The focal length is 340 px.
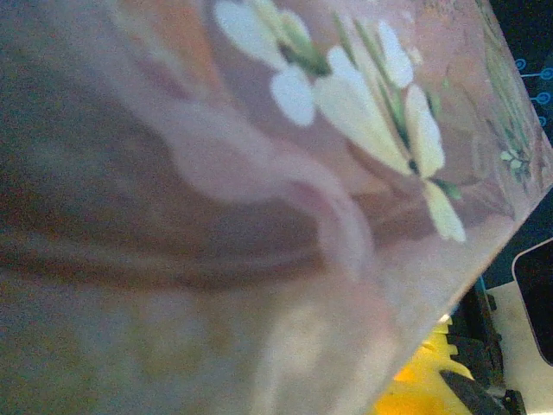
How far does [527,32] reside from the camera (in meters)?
0.535

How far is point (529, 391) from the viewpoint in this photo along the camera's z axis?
0.134 meters

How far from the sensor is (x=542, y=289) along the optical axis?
0.116m

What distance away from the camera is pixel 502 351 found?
5.48 inches

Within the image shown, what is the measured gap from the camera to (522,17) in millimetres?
538

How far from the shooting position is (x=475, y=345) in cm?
13.2

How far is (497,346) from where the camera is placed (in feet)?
0.444

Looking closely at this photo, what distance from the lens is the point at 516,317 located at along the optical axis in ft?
0.452

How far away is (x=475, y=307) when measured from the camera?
0.138 metres
